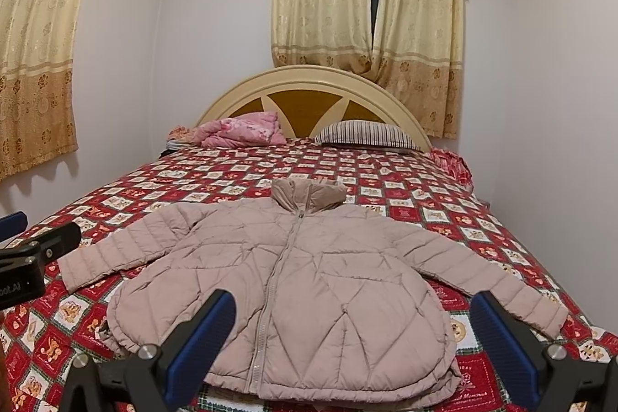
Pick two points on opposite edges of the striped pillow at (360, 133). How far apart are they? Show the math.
Real size ≈ 50.0 cm
Edge pixels: (322, 130), (409, 137)
Apparent size = √((409 - 322)² + (137 - 130)²) = 87 px
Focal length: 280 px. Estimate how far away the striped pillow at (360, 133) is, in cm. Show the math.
Distance from the camera = focal length × real size / apparent size = 280 × 50.0 / 87 = 160.9 cm
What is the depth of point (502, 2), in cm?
150.0
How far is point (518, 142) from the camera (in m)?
1.655
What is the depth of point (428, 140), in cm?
187.2
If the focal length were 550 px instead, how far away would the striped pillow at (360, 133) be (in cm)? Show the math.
Distance from the camera = focal length × real size / apparent size = 550 × 50.0 / 87 = 316.1 cm
